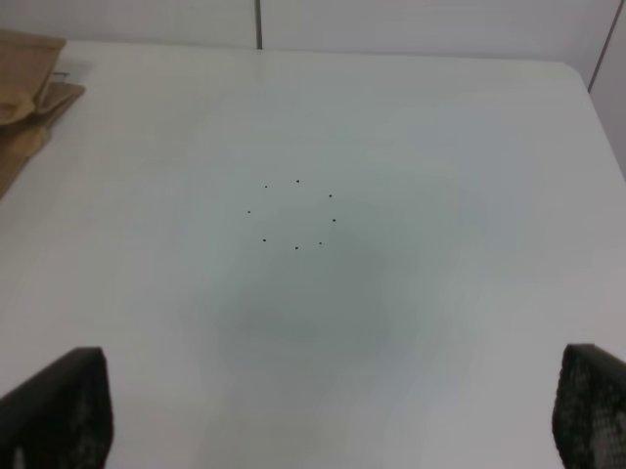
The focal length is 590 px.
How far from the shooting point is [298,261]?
1.661ft

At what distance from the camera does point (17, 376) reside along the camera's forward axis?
430mm

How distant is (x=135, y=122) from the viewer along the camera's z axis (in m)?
0.636

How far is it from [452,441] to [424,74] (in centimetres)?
45.3

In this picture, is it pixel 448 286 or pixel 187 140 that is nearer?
pixel 448 286

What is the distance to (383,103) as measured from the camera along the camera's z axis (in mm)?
671

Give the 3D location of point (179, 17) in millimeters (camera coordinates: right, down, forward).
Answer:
(-169, -273, 749)

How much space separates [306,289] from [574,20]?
1.652ft

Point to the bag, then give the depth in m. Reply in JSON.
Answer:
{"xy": [25, 88], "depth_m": 0.610}

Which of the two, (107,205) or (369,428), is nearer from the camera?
(369,428)

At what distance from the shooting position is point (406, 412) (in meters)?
0.416

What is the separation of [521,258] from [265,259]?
220mm

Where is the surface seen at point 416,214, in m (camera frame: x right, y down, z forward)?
(0.093, -0.019, 0.548)

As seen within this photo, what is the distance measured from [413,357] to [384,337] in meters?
0.026

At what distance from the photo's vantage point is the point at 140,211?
0.545 m

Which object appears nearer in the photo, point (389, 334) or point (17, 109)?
point (389, 334)

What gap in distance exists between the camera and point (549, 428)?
0.410 meters

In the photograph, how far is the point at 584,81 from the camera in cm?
78.5
